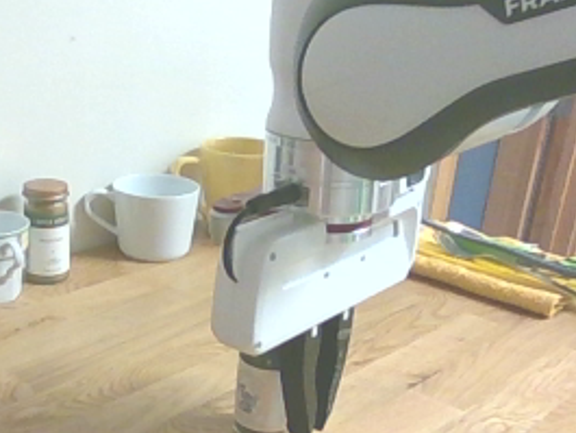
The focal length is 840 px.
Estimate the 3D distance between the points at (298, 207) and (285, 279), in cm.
4.7
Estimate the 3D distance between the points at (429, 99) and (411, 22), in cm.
3.3
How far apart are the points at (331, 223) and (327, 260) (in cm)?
2.8
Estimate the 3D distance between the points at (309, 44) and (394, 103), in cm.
5.2
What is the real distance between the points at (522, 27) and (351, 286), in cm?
26.0
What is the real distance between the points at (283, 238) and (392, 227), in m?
0.14
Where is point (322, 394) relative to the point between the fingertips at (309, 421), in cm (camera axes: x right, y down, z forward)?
0.9, -2.0, -0.4
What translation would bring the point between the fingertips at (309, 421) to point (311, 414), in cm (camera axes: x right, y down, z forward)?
-0.2, -0.7, -2.3
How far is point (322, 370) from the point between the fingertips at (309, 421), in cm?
4.1
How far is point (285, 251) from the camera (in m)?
0.52
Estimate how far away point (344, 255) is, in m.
0.57
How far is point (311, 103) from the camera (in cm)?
40.5
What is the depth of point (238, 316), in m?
0.52
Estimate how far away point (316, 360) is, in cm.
59.5
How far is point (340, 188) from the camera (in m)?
0.52
